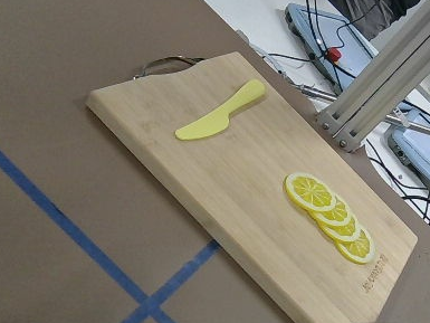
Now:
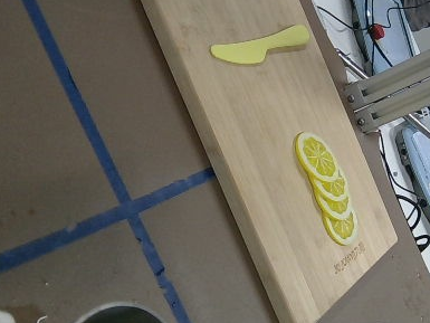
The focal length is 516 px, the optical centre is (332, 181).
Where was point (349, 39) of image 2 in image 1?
[309, 71]
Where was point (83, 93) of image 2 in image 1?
[72, 218]
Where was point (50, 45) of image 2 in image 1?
[29, 187]
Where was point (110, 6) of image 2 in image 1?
[71, 132]
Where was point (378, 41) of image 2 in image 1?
[337, 63]
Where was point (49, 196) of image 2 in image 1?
[72, 321]
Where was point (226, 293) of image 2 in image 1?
out of view
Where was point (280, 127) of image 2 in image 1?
[266, 179]
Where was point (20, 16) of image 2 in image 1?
out of view
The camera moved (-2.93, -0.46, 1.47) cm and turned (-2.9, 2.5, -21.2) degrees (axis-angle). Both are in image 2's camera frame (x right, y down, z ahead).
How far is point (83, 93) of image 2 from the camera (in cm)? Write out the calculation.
In image 1: (72, 218)
Lens distortion: small
Corrected for the turn = (72, 218) rotated by (2.9, -2.5, 21.2) degrees = (52, 90)
Parallax in x = 52 - 83 = -31 px
Pixels from centre = 52 - 332 = -280 px
Depth = (focal length * move right - pixels from centre * move ahead) / parallax = (516 * (-2.93) - (-280) * 1.47) / (-31) = (-1511.88 - (-411.6)) / (-31) = -1100.28 / (-31) = 35.5 cm
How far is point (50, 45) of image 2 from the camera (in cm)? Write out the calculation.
In image 1: (29, 187)
Lens distortion: small
Corrected for the turn = (29, 187) rotated by (2.9, -2.5, 21.2) degrees = (20, 43)
Parallax in x = 20 - 50 = -30 px
Pixels from centre = 20 - 332 = -312 px
Depth = (focal length * move right - pixels from centre * move ahead) / parallax = (516 * (-2.93) - (-312) * 1.47) / (-30) = (-1511.88 - (-458.64)) / (-30) = -1053.24 / (-30) = 35.1 cm
